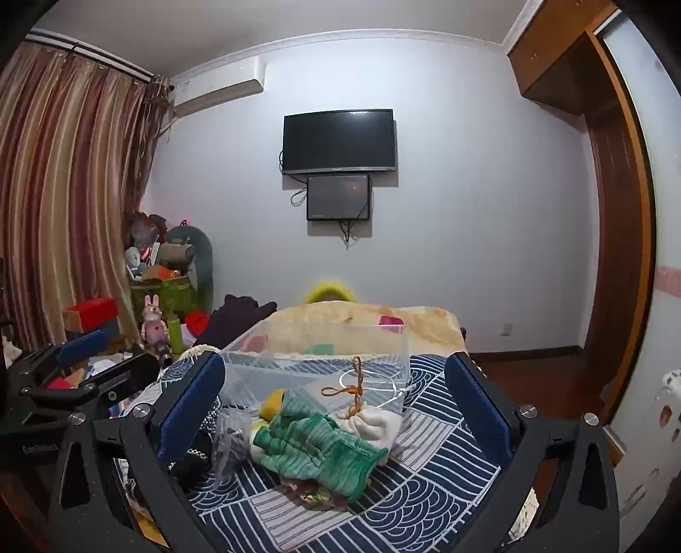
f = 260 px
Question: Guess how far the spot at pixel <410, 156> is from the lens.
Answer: 151 centimetres

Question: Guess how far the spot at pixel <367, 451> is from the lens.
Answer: 18 centimetres

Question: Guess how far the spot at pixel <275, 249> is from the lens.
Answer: 176 centimetres

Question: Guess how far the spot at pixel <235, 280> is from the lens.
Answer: 185 centimetres

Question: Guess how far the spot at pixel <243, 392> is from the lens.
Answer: 31 centimetres

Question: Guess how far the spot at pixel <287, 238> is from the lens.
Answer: 173 centimetres

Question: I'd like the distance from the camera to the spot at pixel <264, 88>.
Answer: 155 centimetres

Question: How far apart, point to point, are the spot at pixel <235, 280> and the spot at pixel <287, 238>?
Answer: 52 centimetres

